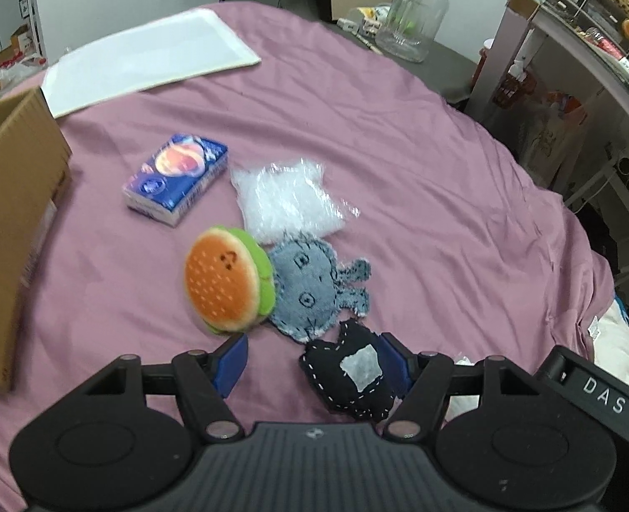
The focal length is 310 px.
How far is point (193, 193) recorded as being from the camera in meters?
0.20

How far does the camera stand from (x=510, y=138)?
0.68m

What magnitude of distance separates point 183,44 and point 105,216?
302 mm

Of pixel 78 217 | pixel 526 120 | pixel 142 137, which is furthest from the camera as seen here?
pixel 526 120

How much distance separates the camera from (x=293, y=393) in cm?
16.4

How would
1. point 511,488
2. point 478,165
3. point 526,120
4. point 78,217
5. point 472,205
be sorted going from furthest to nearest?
1. point 526,120
2. point 478,165
3. point 472,205
4. point 78,217
5. point 511,488

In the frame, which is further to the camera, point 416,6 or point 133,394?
point 416,6

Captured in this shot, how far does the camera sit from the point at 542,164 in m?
0.56

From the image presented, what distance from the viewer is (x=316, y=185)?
0.697 feet

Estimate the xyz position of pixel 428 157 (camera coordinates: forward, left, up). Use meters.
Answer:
(0.296, -0.118, 0.102)

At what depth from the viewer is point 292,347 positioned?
0.17 m

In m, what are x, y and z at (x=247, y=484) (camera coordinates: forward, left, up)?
(0.043, 0.012, -0.040)

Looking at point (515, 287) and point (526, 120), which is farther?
point (526, 120)

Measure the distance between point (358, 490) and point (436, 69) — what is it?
702 mm

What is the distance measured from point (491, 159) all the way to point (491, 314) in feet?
0.66

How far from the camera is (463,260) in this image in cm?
23.7

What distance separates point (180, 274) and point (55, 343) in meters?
0.10

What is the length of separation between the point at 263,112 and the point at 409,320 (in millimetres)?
231

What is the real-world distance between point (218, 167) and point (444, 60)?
0.66 meters

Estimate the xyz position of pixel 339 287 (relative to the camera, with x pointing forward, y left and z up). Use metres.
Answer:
(0.193, -0.016, -0.019)

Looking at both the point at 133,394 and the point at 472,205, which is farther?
the point at 472,205

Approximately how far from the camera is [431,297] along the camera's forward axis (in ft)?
0.72

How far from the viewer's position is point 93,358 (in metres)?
0.14
